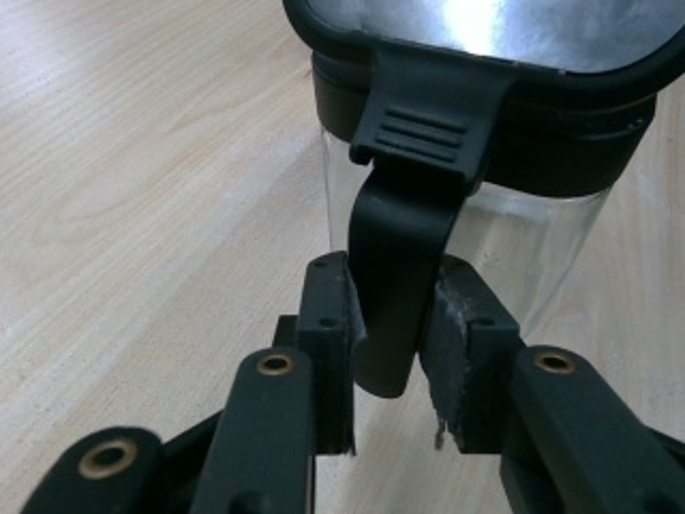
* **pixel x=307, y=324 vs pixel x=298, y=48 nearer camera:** pixel x=307, y=324
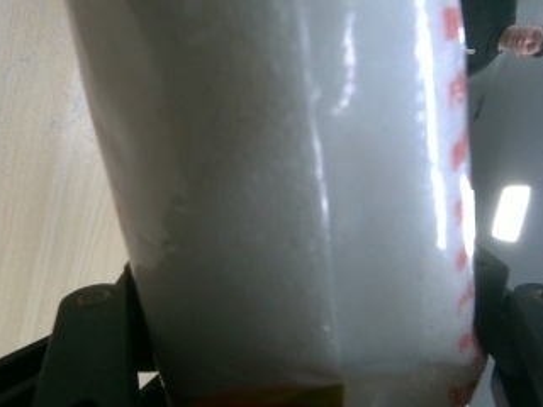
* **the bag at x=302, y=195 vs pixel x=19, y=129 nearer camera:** the bag at x=302, y=195
